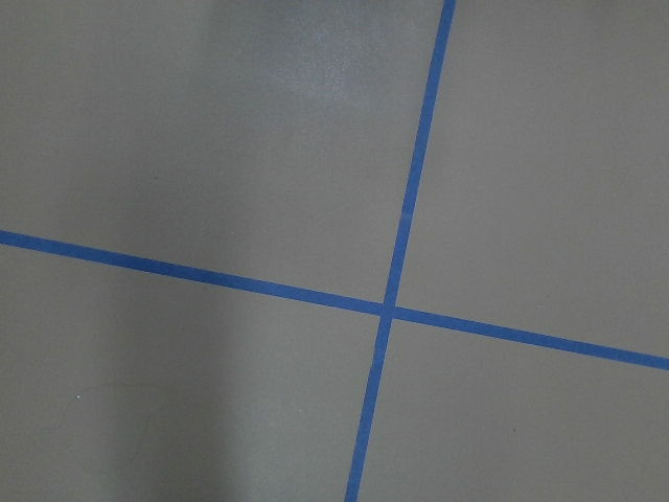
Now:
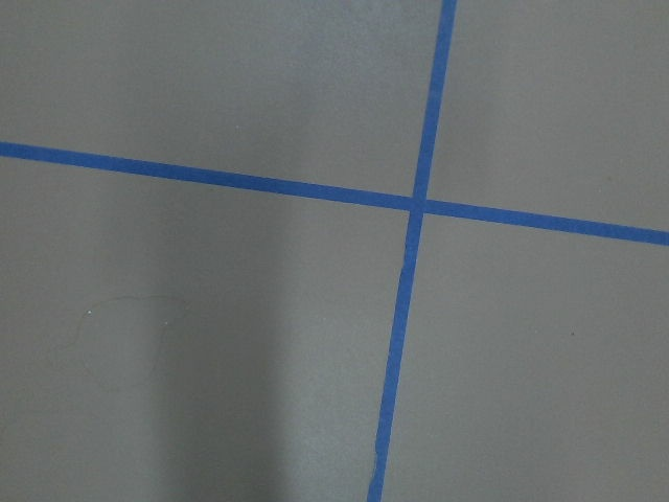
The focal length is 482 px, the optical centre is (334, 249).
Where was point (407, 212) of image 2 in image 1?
[378, 317]
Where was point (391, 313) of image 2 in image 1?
[359, 407]
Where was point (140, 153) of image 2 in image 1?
[139, 252]
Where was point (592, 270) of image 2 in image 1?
[533, 374]
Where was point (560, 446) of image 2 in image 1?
out of view
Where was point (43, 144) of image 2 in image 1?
[46, 239]
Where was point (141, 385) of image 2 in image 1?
[121, 470]
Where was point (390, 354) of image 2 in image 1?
[356, 444]
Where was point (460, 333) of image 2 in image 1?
[419, 426]
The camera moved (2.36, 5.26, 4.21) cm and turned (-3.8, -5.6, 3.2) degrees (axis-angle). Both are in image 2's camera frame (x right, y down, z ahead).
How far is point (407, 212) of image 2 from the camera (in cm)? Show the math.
Same point in image 1: (378, 317)
Lens distortion: small
Without the rotation = (378, 317) rotated by (3.8, 5.6, -3.2) degrees = (428, 281)
Parallax in y = 281 - 212 = 69 px
Pixels from centre = 281 - 249 = 32 px
Depth = (focal length * move down - pixels from centre * move ahead) / parallax = (482 * 5.26 - 32 * 4.21) / 69 = (2535.32 - 134.72) / 69 = 2400.6 / 69 = 34.8 cm
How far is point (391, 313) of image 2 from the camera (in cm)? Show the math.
Same point in image 1: (359, 407)
Lens distortion: small
Without the rotation = (359, 407) rotated by (3.8, 5.6, -3.2) degrees = (414, 371)
Parallax in y = 371 - 313 = 58 px
Pixels from centre = 371 - 249 = 122 px
Depth = (focal length * move down - pixels from centre * move ahead) / parallax = (482 * 5.26 - 122 * 4.21) / 58 = (2535.32 - 513.62) / 58 = 2021.7 / 58 = 34.9 cm
